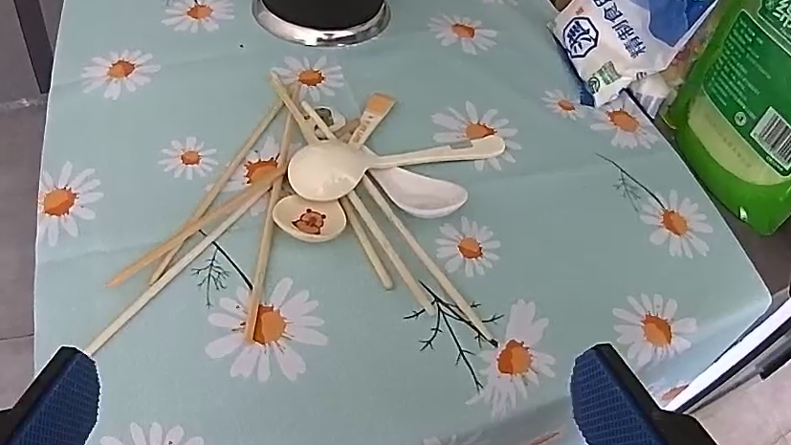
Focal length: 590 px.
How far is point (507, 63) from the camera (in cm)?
48.1
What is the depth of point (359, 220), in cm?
35.8
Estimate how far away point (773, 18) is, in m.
0.33
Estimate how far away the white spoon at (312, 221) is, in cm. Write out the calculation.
Real size: about 4.3 cm
Edge pixels: (272, 210), (343, 230)
Size in the image = sqrt((343 - 272)^2 + (230 - 210)^2) = 74 px
Distance from the camera = focal length * real size / size in the image = 590 * 4.3 / 74 = 34.3 cm
